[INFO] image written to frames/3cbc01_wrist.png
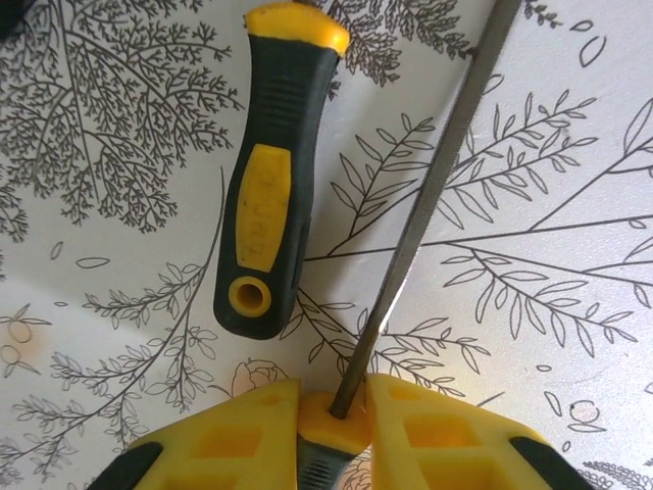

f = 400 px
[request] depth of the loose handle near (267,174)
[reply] about 7 centimetres
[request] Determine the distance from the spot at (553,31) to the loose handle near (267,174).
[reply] about 5 centimetres
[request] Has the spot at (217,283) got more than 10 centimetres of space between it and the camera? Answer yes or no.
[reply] no
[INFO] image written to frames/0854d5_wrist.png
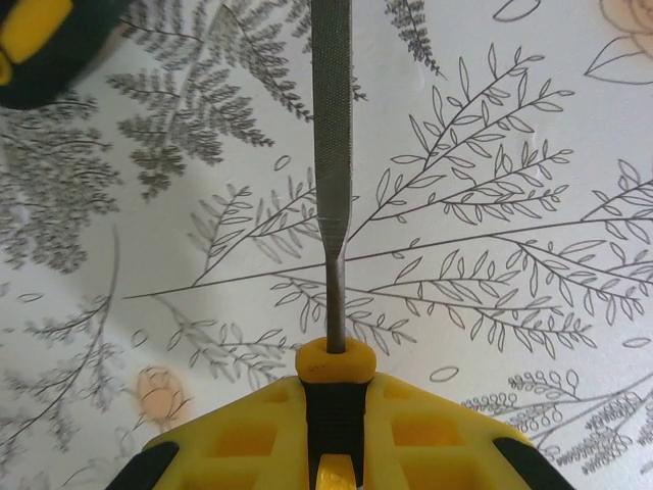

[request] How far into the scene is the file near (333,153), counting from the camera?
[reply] about 8 centimetres
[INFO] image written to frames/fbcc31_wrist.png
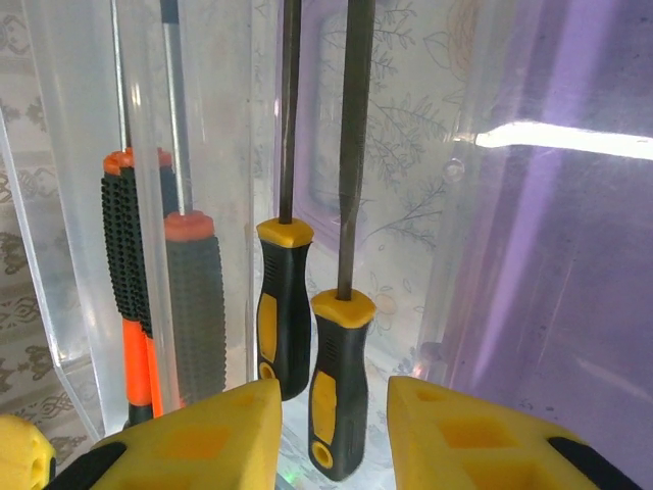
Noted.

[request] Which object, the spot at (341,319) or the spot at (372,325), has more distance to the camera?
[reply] the spot at (372,325)
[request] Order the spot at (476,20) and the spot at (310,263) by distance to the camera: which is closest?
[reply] the spot at (476,20)
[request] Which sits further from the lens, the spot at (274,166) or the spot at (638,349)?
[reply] the spot at (274,166)
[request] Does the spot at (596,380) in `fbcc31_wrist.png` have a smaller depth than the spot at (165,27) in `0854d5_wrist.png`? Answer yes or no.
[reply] no
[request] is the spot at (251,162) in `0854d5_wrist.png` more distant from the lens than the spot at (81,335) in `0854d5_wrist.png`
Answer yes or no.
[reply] no
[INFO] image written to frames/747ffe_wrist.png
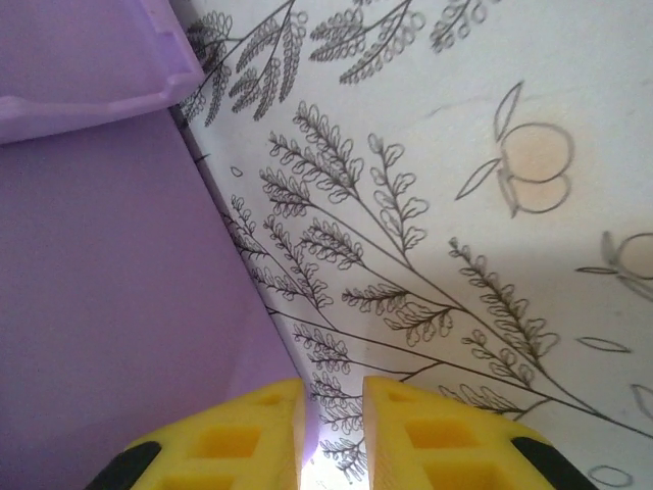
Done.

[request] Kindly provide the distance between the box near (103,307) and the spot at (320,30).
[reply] about 6 centimetres
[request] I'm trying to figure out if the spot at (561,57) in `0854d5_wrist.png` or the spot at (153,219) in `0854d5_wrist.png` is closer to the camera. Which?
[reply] the spot at (561,57) in `0854d5_wrist.png`
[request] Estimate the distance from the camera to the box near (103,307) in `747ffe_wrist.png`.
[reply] about 7 centimetres
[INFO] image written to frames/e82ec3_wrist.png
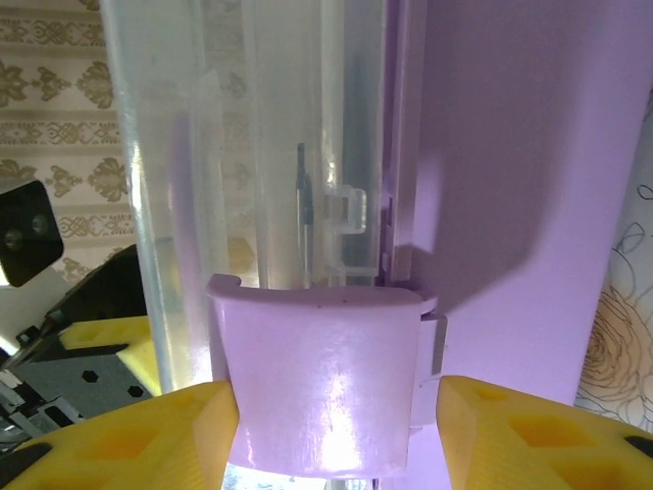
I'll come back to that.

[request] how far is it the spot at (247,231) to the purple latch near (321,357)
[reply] about 4 centimetres
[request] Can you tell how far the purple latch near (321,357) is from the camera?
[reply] about 9 centimetres
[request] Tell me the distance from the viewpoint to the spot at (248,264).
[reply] about 10 centimetres
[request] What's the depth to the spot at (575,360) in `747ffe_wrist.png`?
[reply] about 6 centimetres
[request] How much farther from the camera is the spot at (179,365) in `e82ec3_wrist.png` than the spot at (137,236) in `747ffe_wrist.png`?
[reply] 3 centimetres
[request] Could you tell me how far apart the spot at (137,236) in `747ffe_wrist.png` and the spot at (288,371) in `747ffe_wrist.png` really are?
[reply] about 6 centimetres
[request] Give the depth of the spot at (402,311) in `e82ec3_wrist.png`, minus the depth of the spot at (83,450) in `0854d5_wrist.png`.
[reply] -5 centimetres
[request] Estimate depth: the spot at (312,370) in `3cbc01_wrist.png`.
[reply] about 9 centimetres
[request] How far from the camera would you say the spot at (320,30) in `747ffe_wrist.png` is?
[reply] about 7 centimetres
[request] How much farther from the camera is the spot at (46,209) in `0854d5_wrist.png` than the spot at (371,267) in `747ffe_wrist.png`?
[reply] 3 centimetres
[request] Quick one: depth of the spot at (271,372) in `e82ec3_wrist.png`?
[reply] about 9 centimetres
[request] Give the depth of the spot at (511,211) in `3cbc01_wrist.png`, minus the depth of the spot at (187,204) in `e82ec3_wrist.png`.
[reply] -2 centimetres
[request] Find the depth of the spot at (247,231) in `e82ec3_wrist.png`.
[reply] about 10 centimetres
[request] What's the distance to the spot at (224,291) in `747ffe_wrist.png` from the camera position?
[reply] about 9 centimetres
